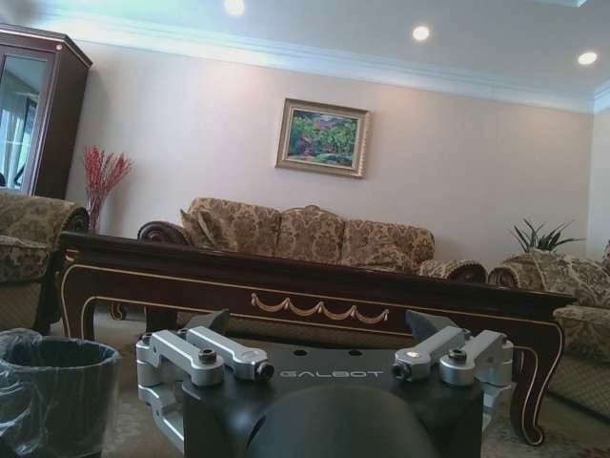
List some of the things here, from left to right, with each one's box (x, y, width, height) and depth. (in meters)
black trash can: [0, 329, 120, 129]; 0.635 m
dark wooden cabinet: [0, 24, 92, 174]; 2.953 m
floral cushion: [0, 235, 50, 48]; 1.501 m
floral patterned sofa: [0, 192, 89, 141]; 1.754 m
floral cushion: [0, 193, 81, 54]; 1.780 m
red dried branch: [84, 146, 48, 86]; 3.180 m
floral patterned sofa: [138, 198, 348, 84]; 3.049 m
floral cushion: [185, 198, 95, 58]; 2.547 m
floral cushion: [275, 205, 69, 59]; 3.049 m
framed landscape painting: [276, 99, 95, 79]; 3.430 m
floral cushion: [340, 219, 94, 55]; 3.033 m
floral cushion: [352, 240, 60, 32]; 2.855 m
floral patterned sofa: [489, 243, 121, 175]; 1.637 m
green potted plant: [509, 219, 73, 34]; 3.434 m
floral cushion: [531, 250, 79, 59]; 1.967 m
floral cushion: [554, 305, 56, 58]; 1.579 m

